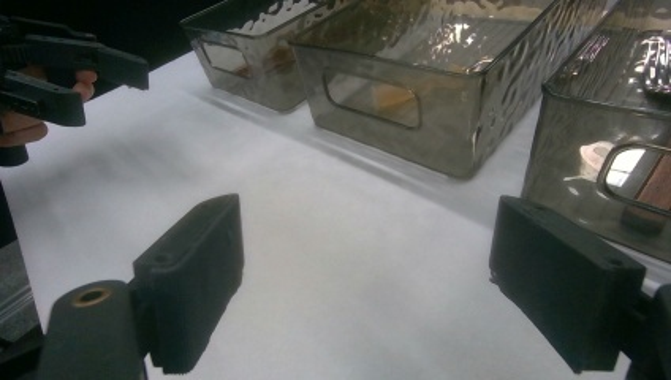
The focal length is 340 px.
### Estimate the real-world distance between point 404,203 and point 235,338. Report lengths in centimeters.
12.8 cm

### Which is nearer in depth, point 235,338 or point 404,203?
point 235,338

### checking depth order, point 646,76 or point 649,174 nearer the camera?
point 649,174

